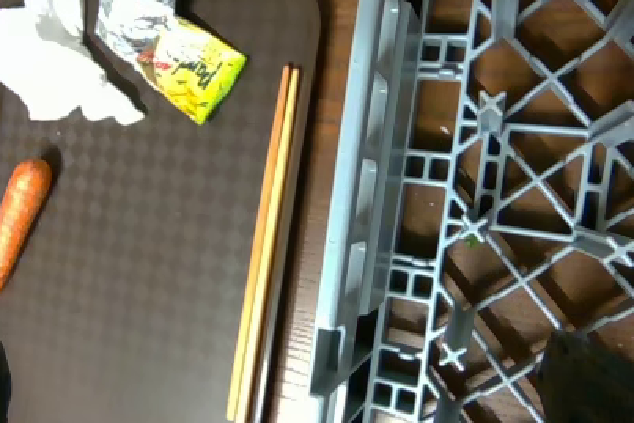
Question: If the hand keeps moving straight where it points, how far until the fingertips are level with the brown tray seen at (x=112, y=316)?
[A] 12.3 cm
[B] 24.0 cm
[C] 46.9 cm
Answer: [B]

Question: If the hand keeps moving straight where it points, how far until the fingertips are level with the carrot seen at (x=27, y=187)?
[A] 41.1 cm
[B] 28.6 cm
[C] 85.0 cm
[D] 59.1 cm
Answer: [B]

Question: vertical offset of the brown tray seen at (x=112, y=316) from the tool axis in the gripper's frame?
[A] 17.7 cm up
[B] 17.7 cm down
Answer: [B]

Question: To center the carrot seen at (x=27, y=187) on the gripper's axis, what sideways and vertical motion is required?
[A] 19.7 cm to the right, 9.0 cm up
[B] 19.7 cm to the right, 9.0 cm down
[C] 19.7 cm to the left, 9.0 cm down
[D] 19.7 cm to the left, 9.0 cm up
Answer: [C]

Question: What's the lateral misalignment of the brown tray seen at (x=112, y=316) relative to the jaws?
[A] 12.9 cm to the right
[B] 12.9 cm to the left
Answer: [B]

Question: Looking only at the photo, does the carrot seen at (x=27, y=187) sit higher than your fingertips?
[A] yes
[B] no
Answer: [A]

